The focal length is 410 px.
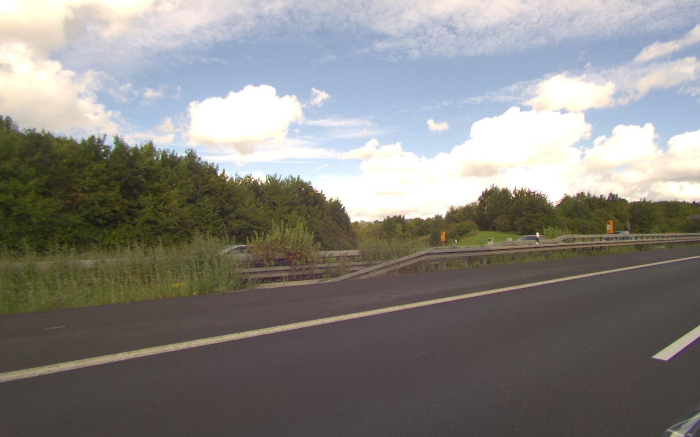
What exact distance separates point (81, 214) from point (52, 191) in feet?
9.36

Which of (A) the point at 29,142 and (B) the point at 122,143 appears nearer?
(A) the point at 29,142

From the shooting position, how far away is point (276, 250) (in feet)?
41.6

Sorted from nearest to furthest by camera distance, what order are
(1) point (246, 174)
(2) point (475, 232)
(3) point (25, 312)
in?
(3) point (25, 312), (1) point (246, 174), (2) point (475, 232)

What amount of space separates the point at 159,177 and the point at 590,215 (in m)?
73.8

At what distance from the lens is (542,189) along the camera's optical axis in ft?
239

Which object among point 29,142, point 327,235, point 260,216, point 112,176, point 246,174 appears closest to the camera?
point 29,142

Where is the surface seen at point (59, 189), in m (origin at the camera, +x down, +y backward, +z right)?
(-2.56, -37.18, -26.22)

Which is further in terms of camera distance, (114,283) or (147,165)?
(147,165)

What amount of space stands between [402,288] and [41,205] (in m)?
36.6

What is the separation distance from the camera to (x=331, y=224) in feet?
230

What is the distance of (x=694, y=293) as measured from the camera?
9.30 m

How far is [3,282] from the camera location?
7.81 meters

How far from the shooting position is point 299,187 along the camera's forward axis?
64.9m

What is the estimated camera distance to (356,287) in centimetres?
980

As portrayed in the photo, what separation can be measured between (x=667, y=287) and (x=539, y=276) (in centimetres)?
301

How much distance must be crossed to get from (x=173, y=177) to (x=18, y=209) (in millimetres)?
14603

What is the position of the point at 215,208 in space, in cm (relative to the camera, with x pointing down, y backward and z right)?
(-113, -4772, -1554)

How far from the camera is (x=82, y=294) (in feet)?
28.5

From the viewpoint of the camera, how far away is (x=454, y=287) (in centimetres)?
987

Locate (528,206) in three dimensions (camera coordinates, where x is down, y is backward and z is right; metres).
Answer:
(-2.08, -72.76, 31.13)

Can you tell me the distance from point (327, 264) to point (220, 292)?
535cm

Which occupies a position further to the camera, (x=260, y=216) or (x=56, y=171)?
(x=260, y=216)
